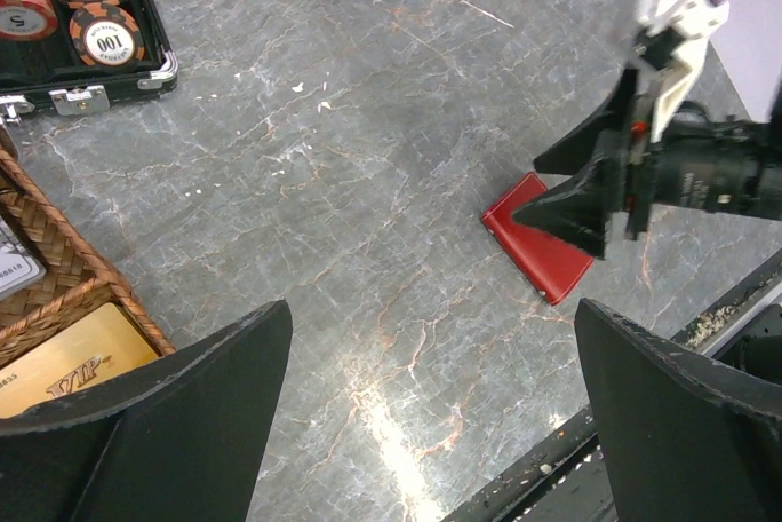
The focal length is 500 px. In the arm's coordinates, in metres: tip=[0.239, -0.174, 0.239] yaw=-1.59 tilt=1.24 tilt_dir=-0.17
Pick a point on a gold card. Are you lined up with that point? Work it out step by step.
Gold card: pixel (98, 349)
Where the gripper would land if lowered vertically: (302, 371)
Offset right in the picture ≈ -0.119 m
Offset up in the picture ≈ 0.006 m
Picture right, in the arm's axes = (cos(yaw), sin(yaw)) = (cos(-1.59), sin(-1.59)) = (-0.019, -1.000)
Picture up, in the arm's axes = (-sin(yaw), cos(yaw)) = (1.000, -0.019)
Move = offset right * picture right + offset up * picture up = -0.119 * (-0.019, -1.000) + 0.006 * (1.000, -0.019) = (0.008, 0.119) m
Goal = tip + move = (0.239, -0.174) + (0.008, 0.119) = (0.247, -0.055) m
Distance to move = sqrt(0.008^2 + 0.119^2) = 0.119 m
Lined up (within 0.02 m)? 0.119 >= 0.02, so no
